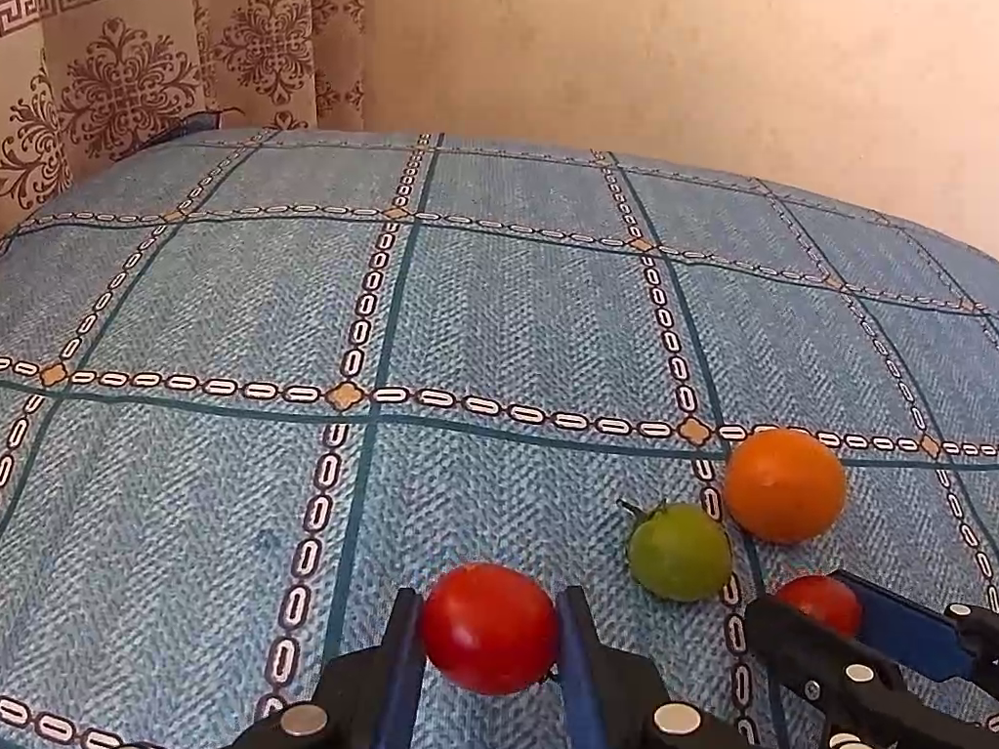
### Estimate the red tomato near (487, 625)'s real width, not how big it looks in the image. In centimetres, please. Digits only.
2.6

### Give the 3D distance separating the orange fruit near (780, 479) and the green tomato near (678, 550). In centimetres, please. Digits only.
4.3

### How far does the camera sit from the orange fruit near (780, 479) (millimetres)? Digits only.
169

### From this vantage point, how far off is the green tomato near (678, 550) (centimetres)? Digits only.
15.8

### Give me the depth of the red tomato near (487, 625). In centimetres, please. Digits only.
10.7

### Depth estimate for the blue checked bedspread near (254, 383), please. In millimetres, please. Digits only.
206

